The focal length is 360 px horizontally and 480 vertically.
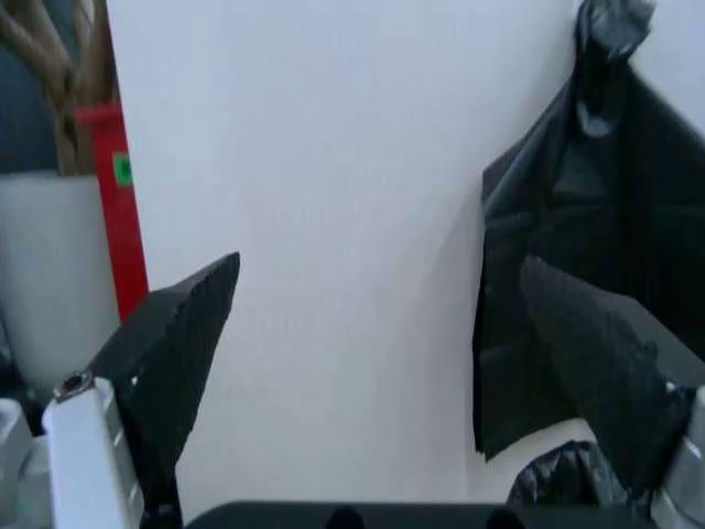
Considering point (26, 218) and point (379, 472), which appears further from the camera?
point (26, 218)

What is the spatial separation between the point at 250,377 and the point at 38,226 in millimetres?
511

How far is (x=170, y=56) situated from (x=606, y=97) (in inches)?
20.95

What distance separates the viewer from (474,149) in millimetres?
448

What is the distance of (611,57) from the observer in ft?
1.261

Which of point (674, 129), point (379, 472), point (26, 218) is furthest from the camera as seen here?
point (26, 218)

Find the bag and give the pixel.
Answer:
(567, 481)

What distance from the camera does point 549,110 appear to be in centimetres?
40.7

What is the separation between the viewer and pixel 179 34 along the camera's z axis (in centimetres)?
44.9

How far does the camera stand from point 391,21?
427mm

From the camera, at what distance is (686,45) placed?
408mm

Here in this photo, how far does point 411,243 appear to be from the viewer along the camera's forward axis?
0.477 metres

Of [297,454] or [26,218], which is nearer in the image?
[297,454]

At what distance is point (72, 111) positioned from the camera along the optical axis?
2.609 ft

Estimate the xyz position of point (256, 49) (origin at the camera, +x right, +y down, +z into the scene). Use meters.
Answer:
(-0.118, -0.205, 0.445)

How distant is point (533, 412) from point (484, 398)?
0.279 ft

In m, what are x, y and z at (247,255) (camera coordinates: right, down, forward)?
(-0.143, -0.013, 0.496)

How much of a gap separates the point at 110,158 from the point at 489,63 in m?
0.633
